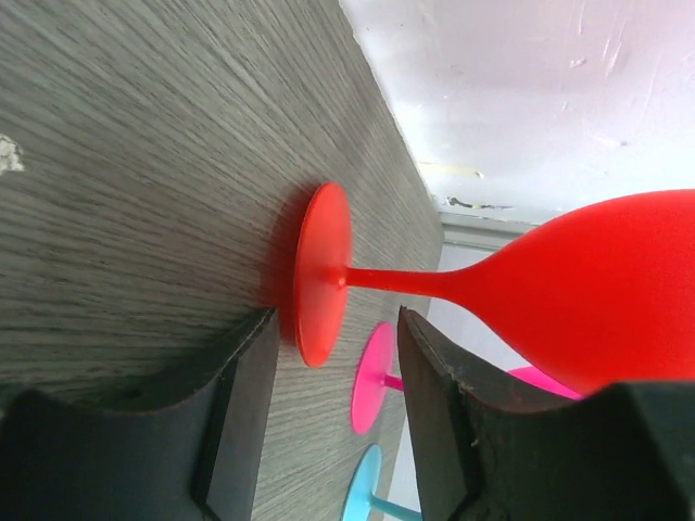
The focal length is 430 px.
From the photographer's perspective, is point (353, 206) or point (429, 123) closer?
point (353, 206)

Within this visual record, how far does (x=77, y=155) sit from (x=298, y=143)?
82mm

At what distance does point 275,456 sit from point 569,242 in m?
0.140

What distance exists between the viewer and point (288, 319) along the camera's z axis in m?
0.168

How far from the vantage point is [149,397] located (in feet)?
0.232

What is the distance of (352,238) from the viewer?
0.701 feet

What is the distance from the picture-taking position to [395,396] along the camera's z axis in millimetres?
363

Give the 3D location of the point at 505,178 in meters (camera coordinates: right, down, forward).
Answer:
(0.138, -0.073, 0.357)

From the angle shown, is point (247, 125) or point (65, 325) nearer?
point (65, 325)

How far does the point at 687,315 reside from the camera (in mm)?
119

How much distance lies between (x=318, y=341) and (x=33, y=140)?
125mm

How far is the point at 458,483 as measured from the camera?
73mm

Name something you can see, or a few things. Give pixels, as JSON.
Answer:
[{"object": "standing red glass", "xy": [323, 272]}]

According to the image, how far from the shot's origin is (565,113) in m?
0.250

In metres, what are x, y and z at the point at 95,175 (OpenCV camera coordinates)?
(-0.049, -0.018, 0.084)

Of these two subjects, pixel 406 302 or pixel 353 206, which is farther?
pixel 406 302

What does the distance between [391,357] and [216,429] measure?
0.851 feet

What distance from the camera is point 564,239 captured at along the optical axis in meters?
0.142
